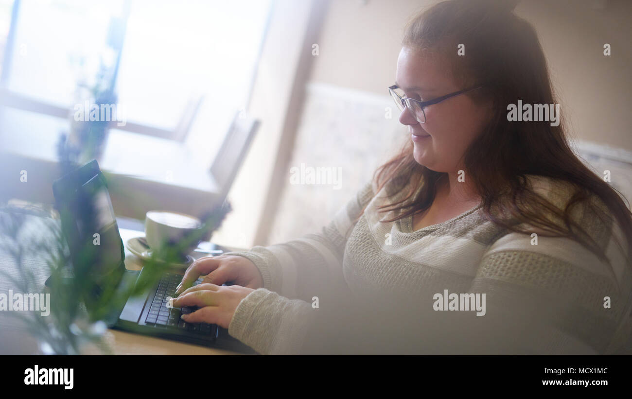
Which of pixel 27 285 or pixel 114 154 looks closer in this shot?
pixel 27 285

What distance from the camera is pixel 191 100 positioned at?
3.38 meters

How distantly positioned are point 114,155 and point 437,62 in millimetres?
2111

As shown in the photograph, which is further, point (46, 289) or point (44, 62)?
point (44, 62)

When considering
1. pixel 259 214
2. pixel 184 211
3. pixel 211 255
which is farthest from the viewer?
pixel 259 214

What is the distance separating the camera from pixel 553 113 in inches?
33.8

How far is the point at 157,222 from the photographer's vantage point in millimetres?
956

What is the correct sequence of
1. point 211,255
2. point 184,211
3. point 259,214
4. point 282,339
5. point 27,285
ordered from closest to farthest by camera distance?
point 27,285 < point 282,339 < point 211,255 < point 184,211 < point 259,214

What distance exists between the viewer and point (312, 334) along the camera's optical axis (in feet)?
2.25

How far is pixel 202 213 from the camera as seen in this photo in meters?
2.33

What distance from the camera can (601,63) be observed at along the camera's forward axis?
1.40m

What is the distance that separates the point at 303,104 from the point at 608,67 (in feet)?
6.43

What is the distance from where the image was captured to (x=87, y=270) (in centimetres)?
43

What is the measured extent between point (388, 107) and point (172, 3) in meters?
1.77

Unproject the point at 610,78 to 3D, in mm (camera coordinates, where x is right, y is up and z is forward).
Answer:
(922, 379, 1375)

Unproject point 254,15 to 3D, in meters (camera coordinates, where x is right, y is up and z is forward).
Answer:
(-0.45, 1.36, 3.25)

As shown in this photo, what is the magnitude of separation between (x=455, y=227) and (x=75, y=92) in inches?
64.1

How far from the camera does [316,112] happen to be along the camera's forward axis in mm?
2887

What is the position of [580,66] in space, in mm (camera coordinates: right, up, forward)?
(875, 441, 1455)

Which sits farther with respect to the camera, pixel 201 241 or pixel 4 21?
pixel 4 21

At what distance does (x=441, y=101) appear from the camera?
864 mm

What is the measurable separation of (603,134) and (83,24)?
2.88 m

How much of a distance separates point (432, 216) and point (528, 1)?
104 cm
